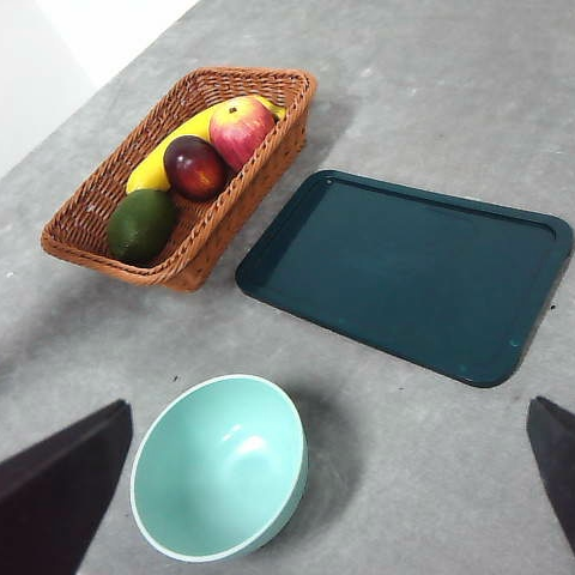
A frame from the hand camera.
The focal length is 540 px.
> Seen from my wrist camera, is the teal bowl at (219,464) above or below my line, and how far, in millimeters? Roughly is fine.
195 millimetres down
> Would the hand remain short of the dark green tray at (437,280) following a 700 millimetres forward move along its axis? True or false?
false
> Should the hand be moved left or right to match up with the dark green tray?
right
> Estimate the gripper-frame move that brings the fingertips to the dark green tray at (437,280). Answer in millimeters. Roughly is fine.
89 millimetres right, 85 millimetres down and 312 millimetres forward
